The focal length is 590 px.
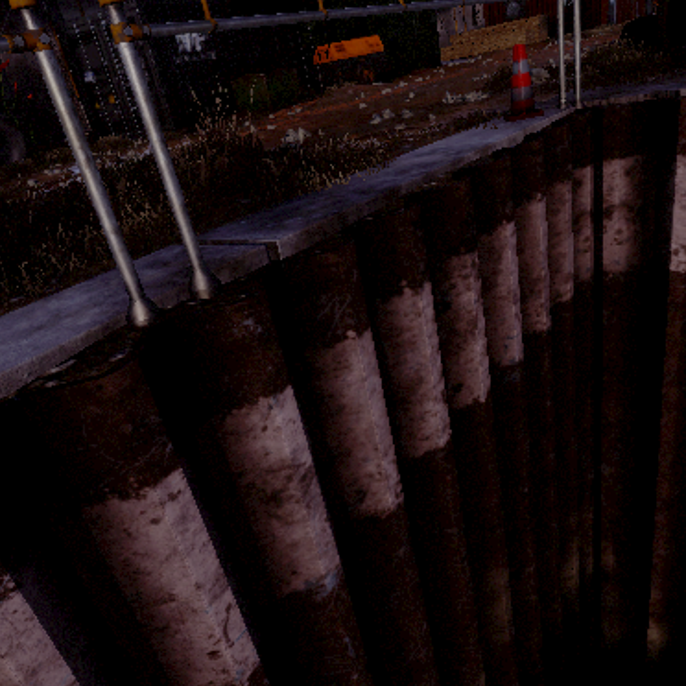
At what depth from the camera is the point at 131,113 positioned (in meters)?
14.0

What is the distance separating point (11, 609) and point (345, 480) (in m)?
1.44

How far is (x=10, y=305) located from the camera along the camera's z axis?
8.29 feet

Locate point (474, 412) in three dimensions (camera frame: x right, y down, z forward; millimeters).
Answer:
(776, 417, 3393)

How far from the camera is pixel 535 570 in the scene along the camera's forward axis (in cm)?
451

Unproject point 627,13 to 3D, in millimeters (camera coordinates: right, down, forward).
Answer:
(14804, -16845, 31275)

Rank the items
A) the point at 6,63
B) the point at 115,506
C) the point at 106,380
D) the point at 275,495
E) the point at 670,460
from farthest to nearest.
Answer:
1. the point at 6,63
2. the point at 670,460
3. the point at 275,495
4. the point at 115,506
5. the point at 106,380

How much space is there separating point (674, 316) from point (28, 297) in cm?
446

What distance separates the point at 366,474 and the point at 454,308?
1054 mm

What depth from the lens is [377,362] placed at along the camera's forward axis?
8.13ft

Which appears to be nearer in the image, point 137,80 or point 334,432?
point 137,80

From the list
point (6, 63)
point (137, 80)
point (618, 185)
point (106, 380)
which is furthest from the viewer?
point (6, 63)

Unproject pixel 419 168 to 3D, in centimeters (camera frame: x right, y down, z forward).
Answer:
(44, -97, 342)

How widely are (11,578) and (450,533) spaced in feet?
7.87

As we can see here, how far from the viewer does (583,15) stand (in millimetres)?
28938

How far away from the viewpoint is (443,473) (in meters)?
3.09

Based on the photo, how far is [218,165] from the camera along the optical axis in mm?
4166

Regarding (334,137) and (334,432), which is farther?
(334,137)

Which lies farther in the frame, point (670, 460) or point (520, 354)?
point (670, 460)

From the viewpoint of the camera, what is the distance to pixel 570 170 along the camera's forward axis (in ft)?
13.4

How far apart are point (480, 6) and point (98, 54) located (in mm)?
28423

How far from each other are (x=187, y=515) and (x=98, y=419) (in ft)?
1.36

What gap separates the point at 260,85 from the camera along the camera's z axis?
14588 millimetres
